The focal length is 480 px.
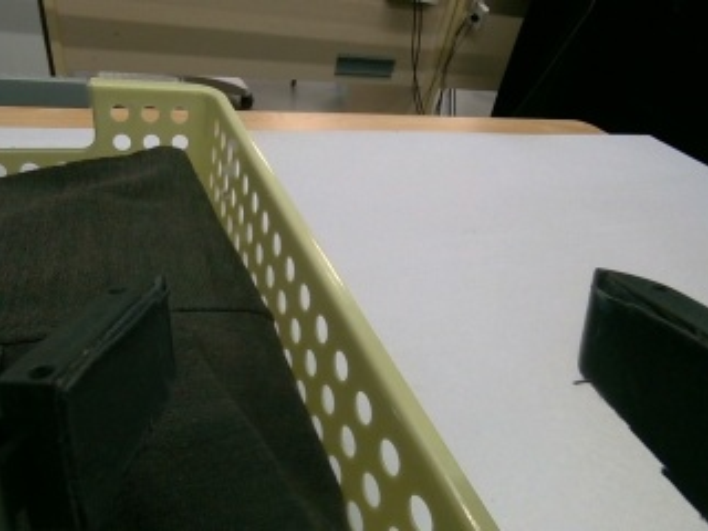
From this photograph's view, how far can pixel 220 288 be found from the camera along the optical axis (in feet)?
0.582

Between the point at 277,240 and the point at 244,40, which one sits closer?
the point at 277,240

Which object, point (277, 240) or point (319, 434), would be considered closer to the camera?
point (319, 434)

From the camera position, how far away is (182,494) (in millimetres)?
99

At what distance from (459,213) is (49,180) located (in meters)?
0.280

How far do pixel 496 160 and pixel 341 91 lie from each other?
204.5 cm

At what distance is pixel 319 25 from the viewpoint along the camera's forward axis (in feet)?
4.690

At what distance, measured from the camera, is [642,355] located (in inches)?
3.25

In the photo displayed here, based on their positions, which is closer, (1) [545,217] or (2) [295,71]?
(1) [545,217]

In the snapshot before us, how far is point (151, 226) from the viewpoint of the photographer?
193 millimetres

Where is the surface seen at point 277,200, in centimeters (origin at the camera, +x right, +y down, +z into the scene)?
(-2.9, -2.5, 18.0)

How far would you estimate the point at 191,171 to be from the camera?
23.1cm

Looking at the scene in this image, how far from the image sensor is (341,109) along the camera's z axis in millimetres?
2247

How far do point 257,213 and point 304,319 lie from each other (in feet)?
0.193

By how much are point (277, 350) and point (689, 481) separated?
12.1 centimetres

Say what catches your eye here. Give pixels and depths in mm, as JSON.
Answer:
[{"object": "basket wall", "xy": [299, 299], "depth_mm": 166}, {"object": "dark cloth", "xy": [23, 255], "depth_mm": 156}]

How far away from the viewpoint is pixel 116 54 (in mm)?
1245

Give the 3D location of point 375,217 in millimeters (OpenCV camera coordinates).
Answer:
(15, -34, 350)
